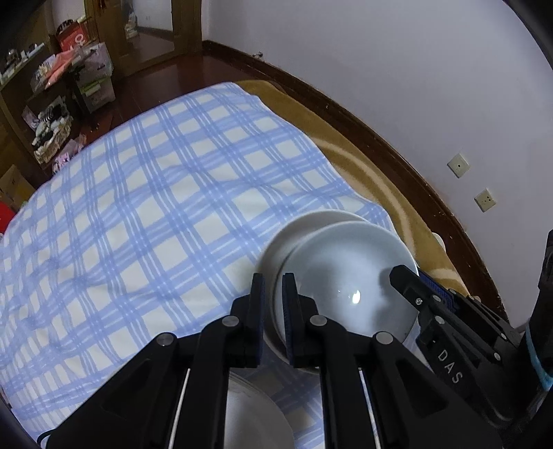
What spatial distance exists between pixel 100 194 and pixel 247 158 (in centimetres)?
20.8

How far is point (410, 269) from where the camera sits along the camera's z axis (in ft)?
0.480

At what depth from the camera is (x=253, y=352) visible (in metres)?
0.065

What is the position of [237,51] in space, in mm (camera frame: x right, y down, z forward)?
(-269, -1298, 1184)

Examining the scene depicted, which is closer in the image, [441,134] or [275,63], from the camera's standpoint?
[441,134]

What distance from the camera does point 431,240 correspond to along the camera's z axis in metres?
0.268

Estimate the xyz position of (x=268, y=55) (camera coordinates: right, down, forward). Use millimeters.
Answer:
(-34, -1087, 1045)

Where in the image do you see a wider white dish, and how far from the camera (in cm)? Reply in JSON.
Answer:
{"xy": [310, 220], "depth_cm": 16.0}

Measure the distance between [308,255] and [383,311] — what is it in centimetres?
7.7

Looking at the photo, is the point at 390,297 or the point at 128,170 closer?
the point at 390,297

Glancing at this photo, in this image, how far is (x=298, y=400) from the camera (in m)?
0.151

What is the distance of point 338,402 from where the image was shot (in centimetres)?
3.9

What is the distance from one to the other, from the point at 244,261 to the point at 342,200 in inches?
5.22

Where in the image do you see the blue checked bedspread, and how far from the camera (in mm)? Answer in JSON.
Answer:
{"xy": [155, 208], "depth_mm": 213}

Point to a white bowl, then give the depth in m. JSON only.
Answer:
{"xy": [346, 276], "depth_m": 0.145}

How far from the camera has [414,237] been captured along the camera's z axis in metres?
0.264

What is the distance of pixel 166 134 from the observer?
26.3 cm

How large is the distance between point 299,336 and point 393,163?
1.054 metres

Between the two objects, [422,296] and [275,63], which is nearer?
[422,296]

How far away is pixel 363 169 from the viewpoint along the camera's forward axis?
296 millimetres
